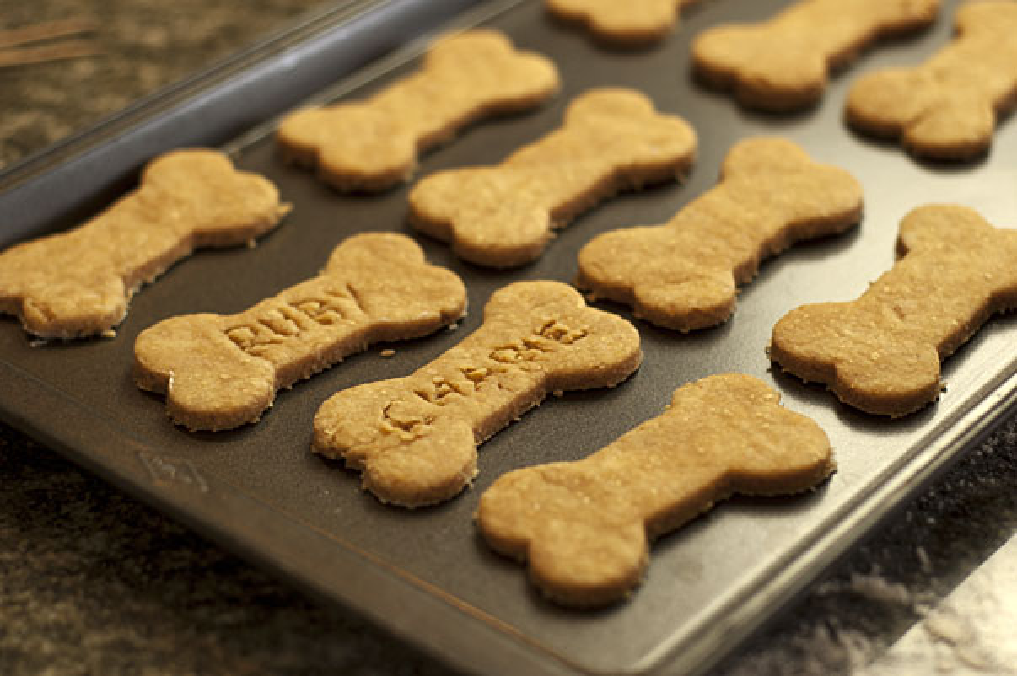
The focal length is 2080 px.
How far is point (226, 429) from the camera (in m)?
0.505
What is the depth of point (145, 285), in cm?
56.1
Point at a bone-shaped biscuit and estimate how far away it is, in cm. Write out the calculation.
Position in the image: (650, 486)
Edge pixels: (505, 553), (808, 418)
Size in the image = sqrt((808 - 505)^2 + (553 - 418)^2) = 332 px
Real size ≈ 7.6 cm
Distance from the camera = focal length * real size / size in the image = 2080 * 7.6 / 332 = 47.6 cm
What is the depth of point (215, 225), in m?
0.574
